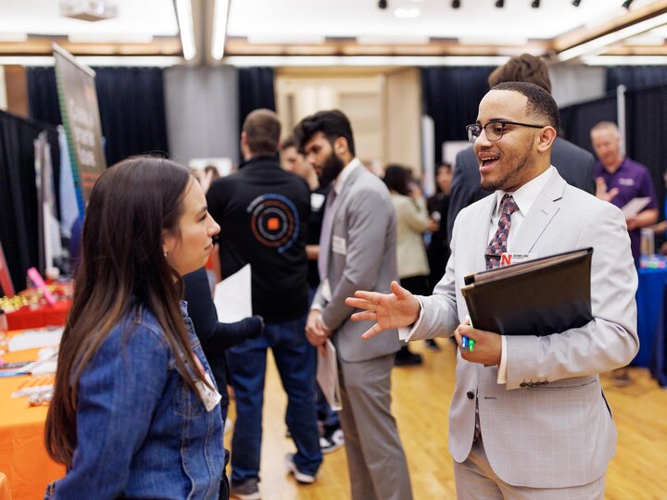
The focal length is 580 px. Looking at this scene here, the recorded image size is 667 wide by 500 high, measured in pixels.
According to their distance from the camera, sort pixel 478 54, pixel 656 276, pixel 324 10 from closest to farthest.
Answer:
pixel 656 276
pixel 324 10
pixel 478 54

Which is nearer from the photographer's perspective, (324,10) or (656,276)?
(656,276)

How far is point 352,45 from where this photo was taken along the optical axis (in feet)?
25.9

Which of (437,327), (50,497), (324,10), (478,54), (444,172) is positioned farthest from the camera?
(478,54)

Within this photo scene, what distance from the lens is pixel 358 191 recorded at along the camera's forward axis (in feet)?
7.54

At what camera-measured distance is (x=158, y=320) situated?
1.04 meters

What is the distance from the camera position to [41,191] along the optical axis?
203 inches

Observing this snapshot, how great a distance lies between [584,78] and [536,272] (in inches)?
367

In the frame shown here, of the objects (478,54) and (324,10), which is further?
(478,54)

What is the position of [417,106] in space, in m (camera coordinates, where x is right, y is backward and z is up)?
(1.30, -9.06, 2.23)

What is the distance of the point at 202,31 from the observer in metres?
6.56

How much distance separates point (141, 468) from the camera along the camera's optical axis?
1.01 metres

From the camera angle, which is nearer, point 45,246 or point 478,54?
point 45,246

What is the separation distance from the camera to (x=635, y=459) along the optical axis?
2988 mm

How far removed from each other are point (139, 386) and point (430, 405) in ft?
10.7

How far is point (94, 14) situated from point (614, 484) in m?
4.04

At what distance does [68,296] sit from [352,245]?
1.87 m

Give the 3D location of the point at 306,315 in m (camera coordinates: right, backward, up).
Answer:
(-0.14, -3.00, -0.34)

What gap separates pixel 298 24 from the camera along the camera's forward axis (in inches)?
299

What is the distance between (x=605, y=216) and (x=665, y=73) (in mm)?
9942

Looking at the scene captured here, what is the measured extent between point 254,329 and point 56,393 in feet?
3.56

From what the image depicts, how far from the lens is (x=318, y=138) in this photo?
8.07 ft

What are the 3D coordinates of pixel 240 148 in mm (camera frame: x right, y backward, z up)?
(-1347, -8430, 1468)
